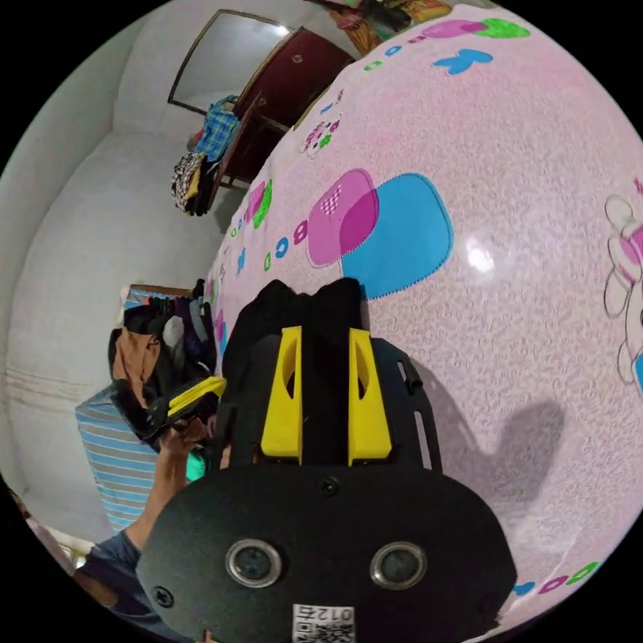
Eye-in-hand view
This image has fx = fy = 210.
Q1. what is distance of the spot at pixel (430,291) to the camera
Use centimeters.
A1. 17.0 cm

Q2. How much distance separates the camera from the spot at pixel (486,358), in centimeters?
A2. 12.7 cm

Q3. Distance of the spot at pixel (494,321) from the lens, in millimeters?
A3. 124 mm

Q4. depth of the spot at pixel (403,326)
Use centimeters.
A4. 19.0 cm

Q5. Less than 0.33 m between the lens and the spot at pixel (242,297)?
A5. nope

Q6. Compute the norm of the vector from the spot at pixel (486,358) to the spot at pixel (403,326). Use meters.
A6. 0.082 m

